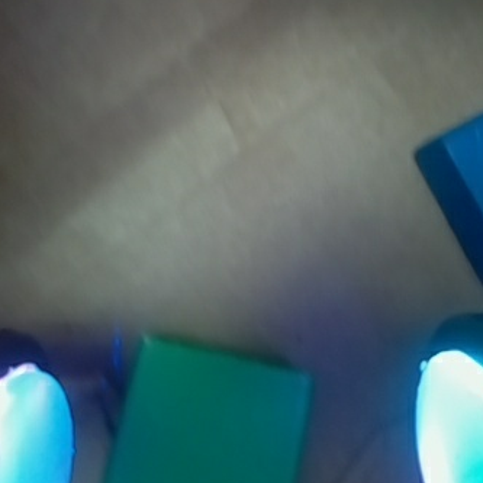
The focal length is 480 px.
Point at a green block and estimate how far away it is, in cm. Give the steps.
Location: (208, 448)
Opposite edges: (118, 435), (296, 471)
Size in the image = √((296 − 118)² + (471 − 435)²) = 182 px
Physical size ≈ 2.9 cm
Distance = focal length × physical size ÷ size in the image = 480 × 2.9 ÷ 182 = 7.6 cm
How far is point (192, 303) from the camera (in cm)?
9.1
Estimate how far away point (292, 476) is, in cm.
7.3
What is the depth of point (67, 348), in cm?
9.1
